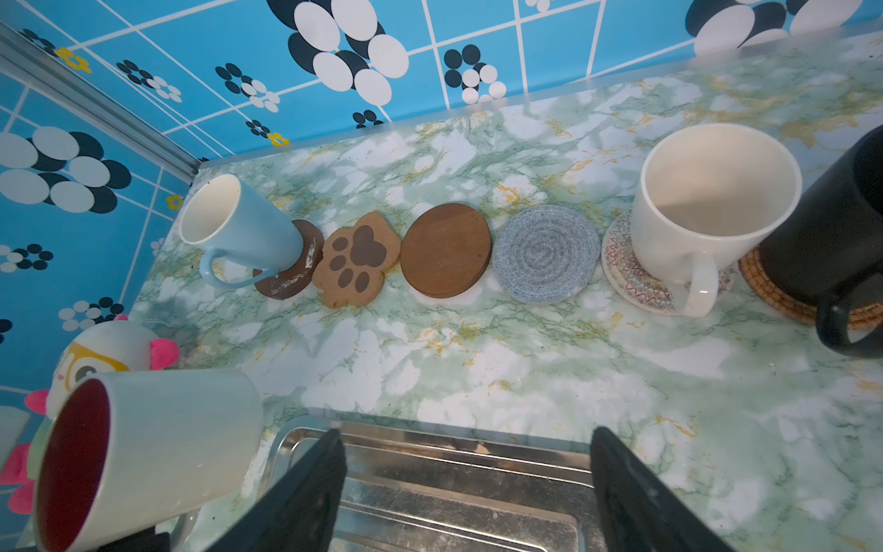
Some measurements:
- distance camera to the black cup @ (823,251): 8.1 inches
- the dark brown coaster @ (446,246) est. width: 4.3 inches
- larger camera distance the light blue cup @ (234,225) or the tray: the light blue cup
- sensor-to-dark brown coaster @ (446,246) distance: 14.0 inches
